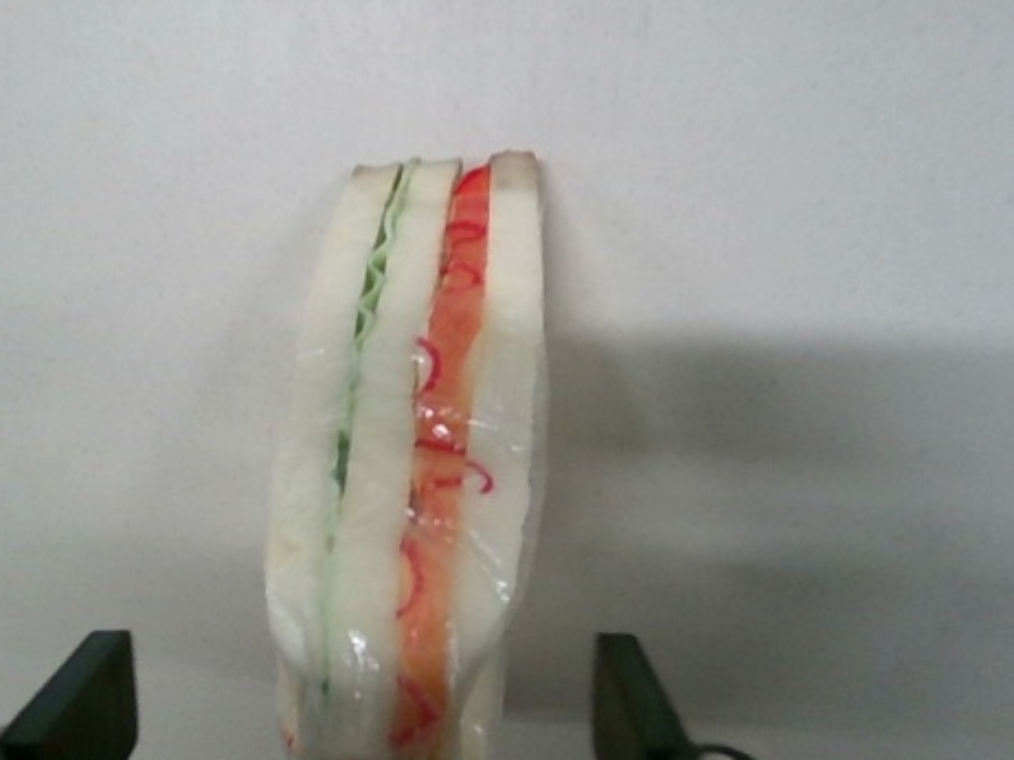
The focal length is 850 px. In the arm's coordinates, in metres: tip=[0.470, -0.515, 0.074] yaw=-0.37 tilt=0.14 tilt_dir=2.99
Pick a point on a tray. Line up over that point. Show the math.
Tray: at (868, 192)
Where the gripper would land: (370, 650)
Error right in the image ≈ 0.107 m
Error up in the image ≈ 0.087 m
Image right, in the arm's axes = (cos(yaw), sin(yaw)) = (cos(-0.37), sin(-0.37)) = (0.932, -0.362)
Image up, in the arm's axes = (-sin(yaw), cos(yaw)) = (0.362, 0.932)
Move = error right × image right + error up × image up = 0.107 × (0.932, -0.362) + 0.087 × (0.362, 0.932) = (0.131, 0.042) m
Goal = tip + move = (0.470, -0.515) + (0.131, 0.042) = (0.601, -0.473) m
Distance to move = √(0.131² + 0.042²) = 0.138 m
Lined up already (within 0.02 m)? 0.138 ≥ 0.02, so no
